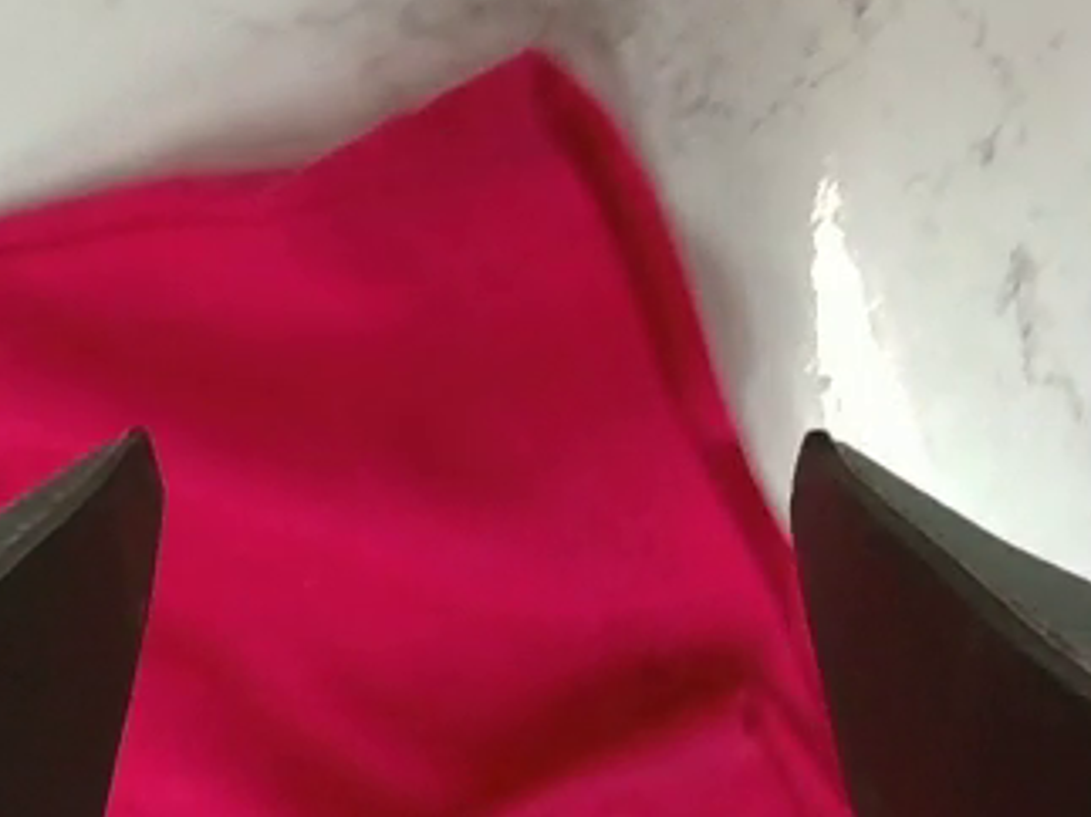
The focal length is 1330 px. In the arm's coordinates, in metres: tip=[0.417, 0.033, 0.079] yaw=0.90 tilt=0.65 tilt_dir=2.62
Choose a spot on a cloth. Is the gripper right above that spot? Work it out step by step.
Cloth: pixel (481, 815)
Where the gripper would land: (513, 347)
Offset right in the picture: about -0.005 m
Offset up in the picture: about -0.081 m
Picture right, in the arm's axes = (cos(yaw), sin(yaw)) = (cos(0.90), sin(0.90)) = (0.622, 0.783)
Picture up, in the arm's axes = (-sin(yaw), cos(yaw)) = (-0.783, 0.622)
Move = offset right * picture right + offset up * picture up = -0.005 * (0.622, 0.783) + (-0.081) * (-0.783, 0.622) = (0.060, -0.054) m
Goal = tip + move = (0.417, 0.033) + (0.060, -0.054) = (0.477, -0.021) m
Distance to move = sqrt(0.060^2 + (-0.054)^2) = 0.081 m
Lined up (within 0.02 m)? 0.081 >= 0.02, so no
